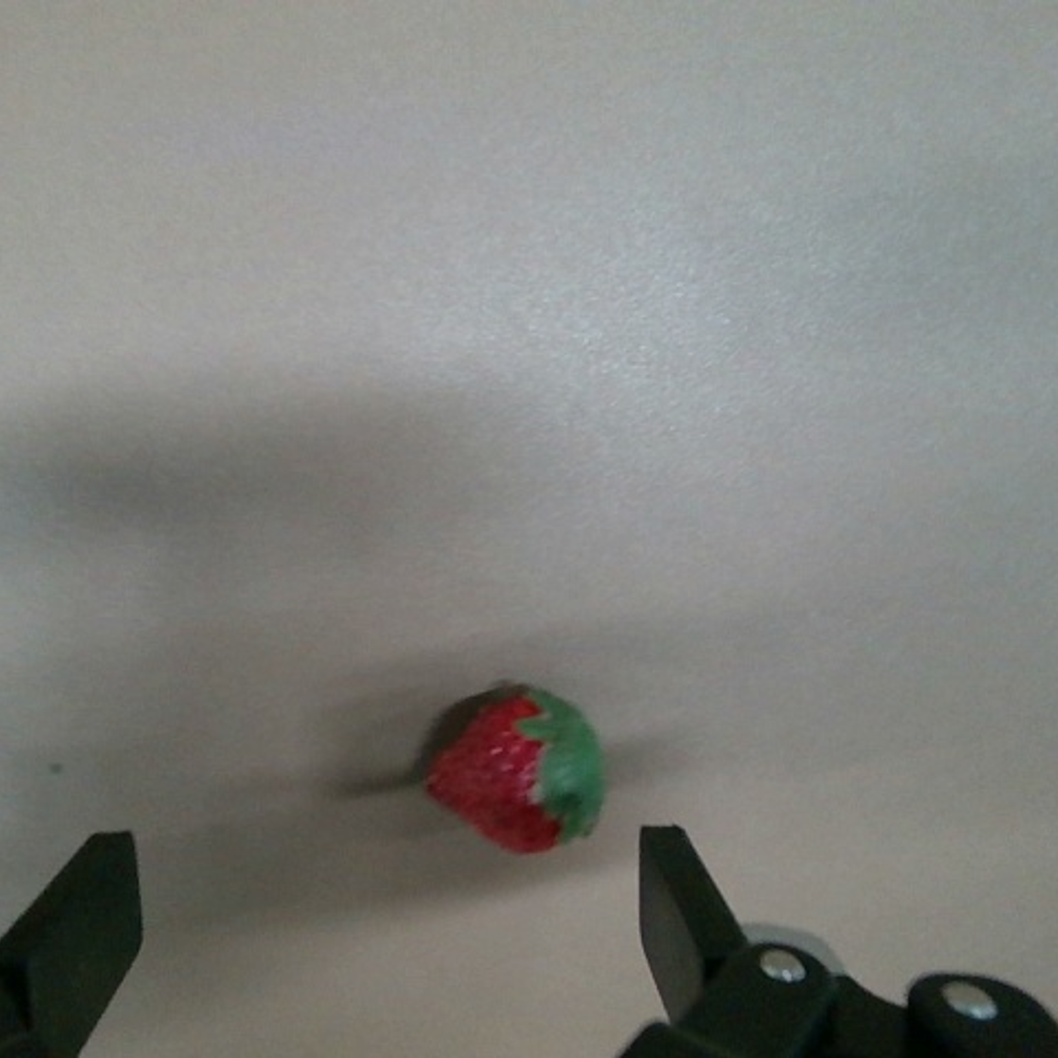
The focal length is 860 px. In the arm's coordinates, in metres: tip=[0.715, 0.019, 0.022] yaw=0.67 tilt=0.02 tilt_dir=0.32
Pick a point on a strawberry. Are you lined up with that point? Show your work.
Strawberry: pixel (521, 772)
Going straight down, the gripper lands at: (395, 785)
Error right in the image ≈ 0.026 m
Error up in the image ≈ 0.009 m
Image right, in the arm's axes = (cos(yaw), sin(yaw)) = (cos(0.67), sin(0.67)) = (0.784, 0.621)
Image up, in the arm's axes = (-sin(yaw), cos(yaw)) = (-0.621, 0.784)
Move = error right × image right + error up × image up = 0.026 × (0.784, 0.621) + 0.009 × (-0.621, 0.784) = (0.015, 0.023) m
Goal = tip + move = (0.715, 0.019) + (0.015, 0.023) = (0.730, 0.042) m
Distance to move = √(0.015² + 0.023²) = 0.027 m
Lined up (within 0.02 m)? 0.027 ≥ 0.02, so no
